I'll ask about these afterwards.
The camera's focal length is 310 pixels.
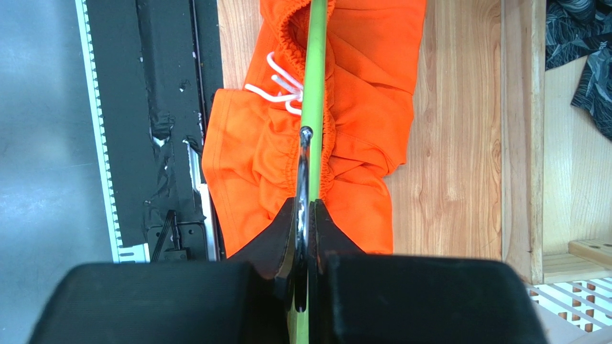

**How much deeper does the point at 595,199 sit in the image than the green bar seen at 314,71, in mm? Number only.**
262

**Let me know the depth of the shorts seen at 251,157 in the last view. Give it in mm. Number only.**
377

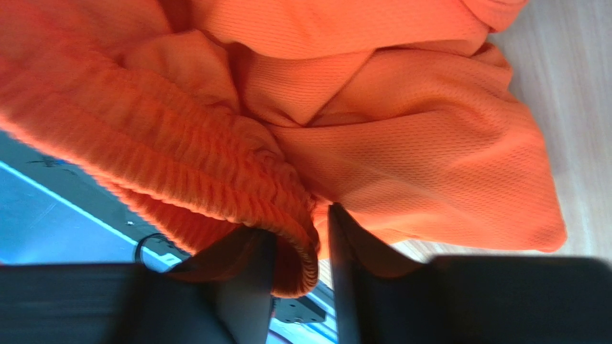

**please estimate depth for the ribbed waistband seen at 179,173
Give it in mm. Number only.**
95

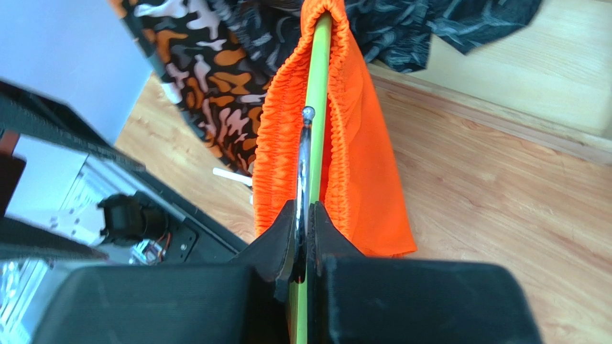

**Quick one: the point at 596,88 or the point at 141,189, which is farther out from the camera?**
point at 141,189

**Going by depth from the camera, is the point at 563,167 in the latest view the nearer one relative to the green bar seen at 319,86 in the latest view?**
No

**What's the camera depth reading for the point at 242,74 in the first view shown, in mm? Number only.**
381

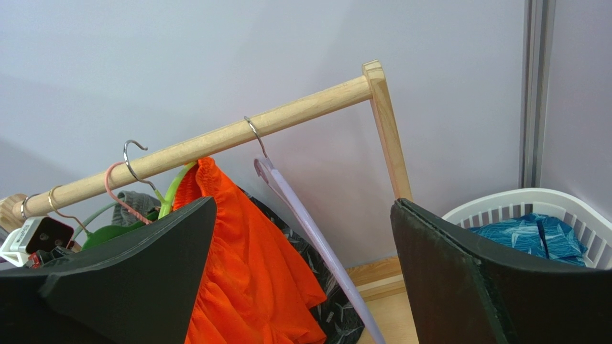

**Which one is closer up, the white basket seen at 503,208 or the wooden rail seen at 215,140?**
wooden rail

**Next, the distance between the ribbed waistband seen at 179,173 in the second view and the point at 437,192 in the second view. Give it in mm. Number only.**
92

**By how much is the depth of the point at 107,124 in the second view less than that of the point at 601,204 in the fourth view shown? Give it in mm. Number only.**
463

